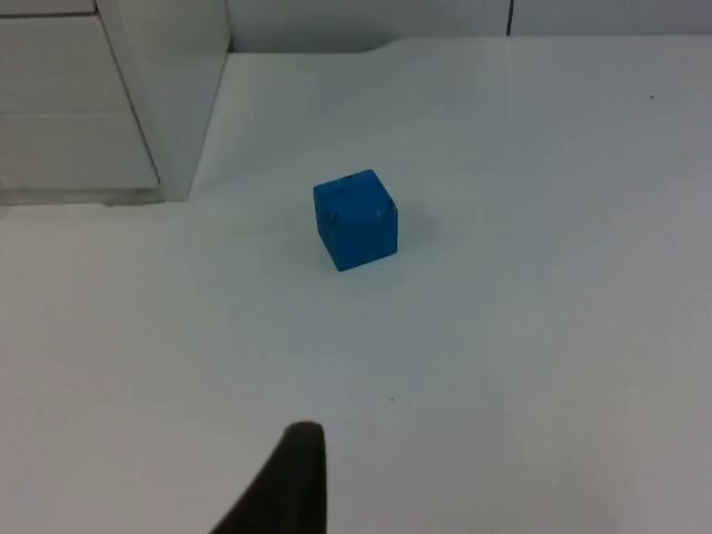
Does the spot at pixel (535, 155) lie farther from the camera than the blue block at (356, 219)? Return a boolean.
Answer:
True
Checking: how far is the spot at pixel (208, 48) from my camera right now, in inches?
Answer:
The depth is 25.7 inches.
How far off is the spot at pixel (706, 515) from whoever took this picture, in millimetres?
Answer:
Depth: 390 millimetres.
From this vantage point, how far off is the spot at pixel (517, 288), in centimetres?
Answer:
Maybe 50.4 centimetres.
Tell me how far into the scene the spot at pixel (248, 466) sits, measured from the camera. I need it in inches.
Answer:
Roughly 16.5 inches from the viewpoint.
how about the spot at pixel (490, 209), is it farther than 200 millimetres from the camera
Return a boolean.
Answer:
True
